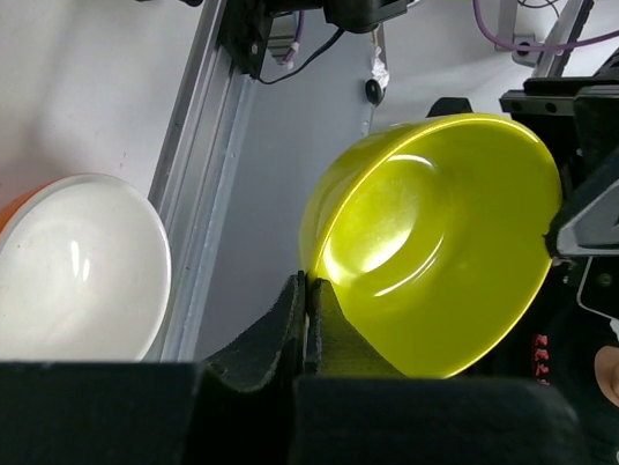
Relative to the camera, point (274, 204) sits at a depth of 21.7 inches.
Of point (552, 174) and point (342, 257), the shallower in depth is point (552, 174).
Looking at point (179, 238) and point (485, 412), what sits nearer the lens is point (485, 412).
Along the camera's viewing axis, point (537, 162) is 6.5 inches out.
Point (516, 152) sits 6.5 inches from the camera.
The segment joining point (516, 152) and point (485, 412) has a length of 6.1 inches.
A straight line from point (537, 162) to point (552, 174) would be 0.3 inches long.
